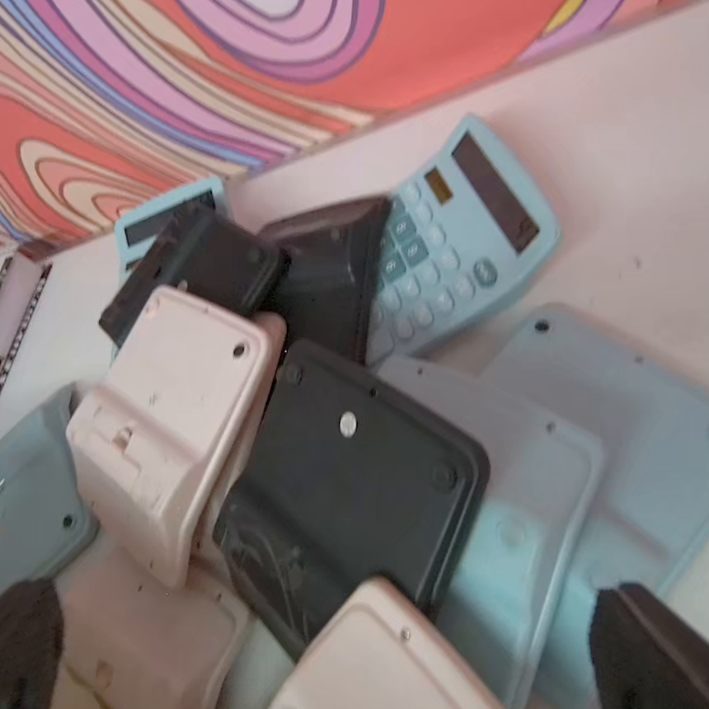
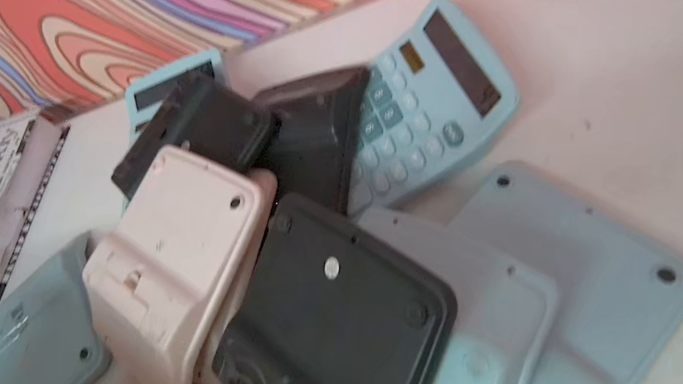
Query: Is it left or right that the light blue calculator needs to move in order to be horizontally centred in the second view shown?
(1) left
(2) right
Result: 1
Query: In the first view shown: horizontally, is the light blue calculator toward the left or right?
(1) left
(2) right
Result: 2
